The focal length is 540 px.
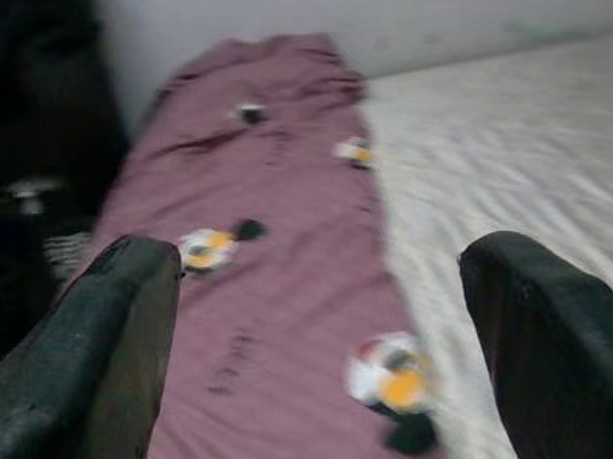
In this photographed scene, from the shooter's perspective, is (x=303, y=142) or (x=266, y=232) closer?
(x=266, y=232)

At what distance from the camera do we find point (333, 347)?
534 mm

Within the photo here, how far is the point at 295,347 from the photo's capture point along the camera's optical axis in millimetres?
545

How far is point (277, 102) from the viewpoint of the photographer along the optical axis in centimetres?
108.7

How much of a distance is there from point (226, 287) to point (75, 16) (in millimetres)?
678

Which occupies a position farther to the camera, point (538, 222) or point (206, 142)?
point (206, 142)

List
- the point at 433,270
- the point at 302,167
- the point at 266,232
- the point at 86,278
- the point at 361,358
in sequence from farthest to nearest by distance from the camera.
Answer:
the point at 302,167 > the point at 266,232 > the point at 433,270 > the point at 361,358 > the point at 86,278

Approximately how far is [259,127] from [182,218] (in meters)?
0.287

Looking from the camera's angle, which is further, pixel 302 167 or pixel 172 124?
pixel 172 124

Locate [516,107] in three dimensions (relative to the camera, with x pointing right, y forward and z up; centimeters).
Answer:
(37.4, 98.4, 21.9)

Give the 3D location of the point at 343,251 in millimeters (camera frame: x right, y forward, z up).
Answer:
(45, 666, -27)

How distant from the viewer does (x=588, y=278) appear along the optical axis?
77 millimetres

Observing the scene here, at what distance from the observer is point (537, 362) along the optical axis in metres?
0.077

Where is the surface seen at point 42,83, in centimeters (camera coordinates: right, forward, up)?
(-49.6, 99.2, 27.4)

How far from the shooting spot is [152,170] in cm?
96.3

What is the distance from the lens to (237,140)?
997mm

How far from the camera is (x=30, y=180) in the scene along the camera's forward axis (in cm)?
106.0

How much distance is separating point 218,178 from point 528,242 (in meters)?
0.836

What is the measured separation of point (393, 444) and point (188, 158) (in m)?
0.686

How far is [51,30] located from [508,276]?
41.42 inches

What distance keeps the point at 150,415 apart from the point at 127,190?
900 mm

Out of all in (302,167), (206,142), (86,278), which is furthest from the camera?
(206,142)

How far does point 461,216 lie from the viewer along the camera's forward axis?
718 mm
